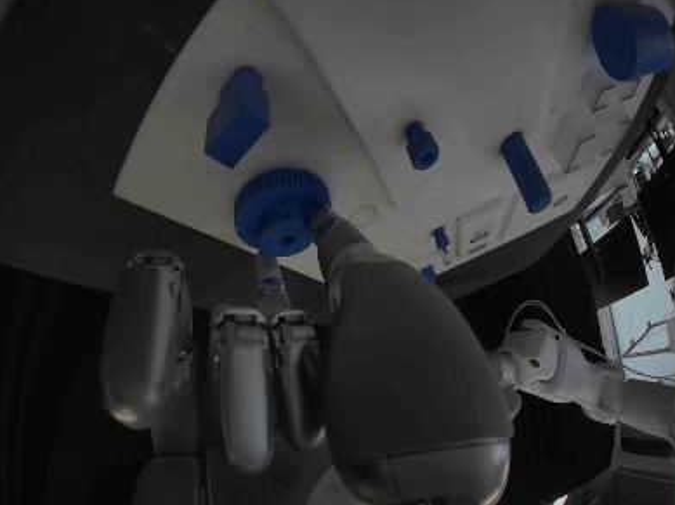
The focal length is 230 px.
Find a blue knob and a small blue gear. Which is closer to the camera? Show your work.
Blue knob: pixel (422, 150), depth ≈ 8.6 cm
Small blue gear: pixel (271, 214), depth ≈ 12.3 cm
Depths: 8.6 < 12.3
Answer: blue knob
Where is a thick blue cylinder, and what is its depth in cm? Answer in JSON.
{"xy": [514, 150], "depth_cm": 9.8}
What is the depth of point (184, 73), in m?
0.064
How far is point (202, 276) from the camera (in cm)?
20.5
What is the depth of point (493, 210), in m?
0.192
